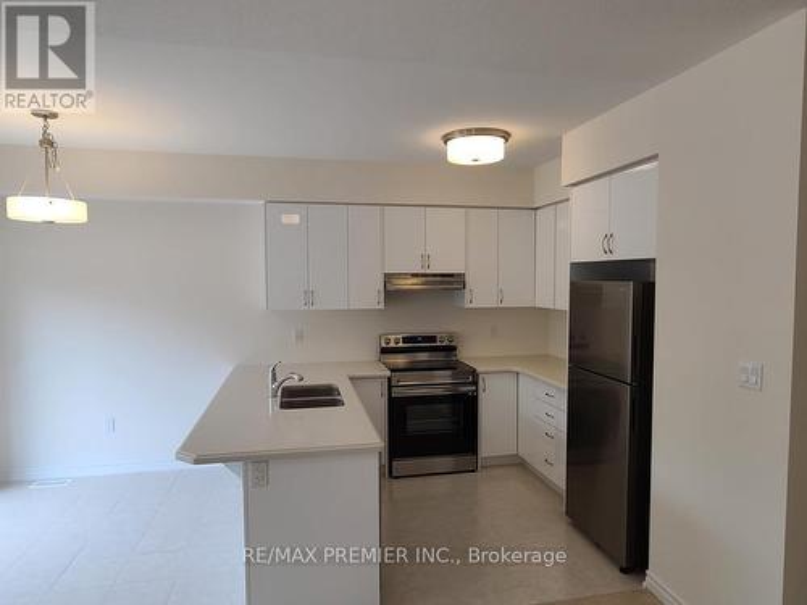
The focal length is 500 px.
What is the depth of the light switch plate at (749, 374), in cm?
192.0
